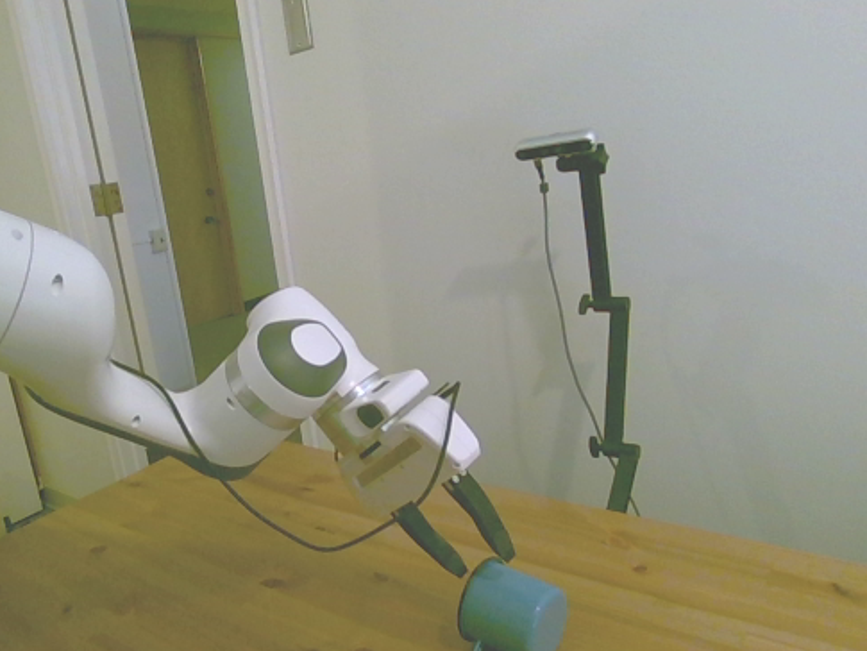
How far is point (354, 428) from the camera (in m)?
0.69
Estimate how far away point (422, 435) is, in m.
0.65
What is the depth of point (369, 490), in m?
0.77
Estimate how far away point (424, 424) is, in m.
0.65
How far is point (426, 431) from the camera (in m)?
0.65
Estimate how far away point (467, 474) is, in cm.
67.8
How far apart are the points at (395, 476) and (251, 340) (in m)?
0.21
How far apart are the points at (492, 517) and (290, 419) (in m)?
0.22
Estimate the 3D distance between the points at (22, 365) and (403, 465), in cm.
37.1
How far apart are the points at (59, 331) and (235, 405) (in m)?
0.20
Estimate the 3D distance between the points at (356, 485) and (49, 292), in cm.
42.3
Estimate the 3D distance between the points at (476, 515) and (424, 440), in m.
0.09
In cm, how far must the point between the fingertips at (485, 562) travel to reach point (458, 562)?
4.1
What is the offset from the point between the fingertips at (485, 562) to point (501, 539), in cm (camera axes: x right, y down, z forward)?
0.7, -3.4, -3.9
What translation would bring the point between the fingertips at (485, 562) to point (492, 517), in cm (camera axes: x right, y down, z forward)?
-0.1, -5.4, -3.7
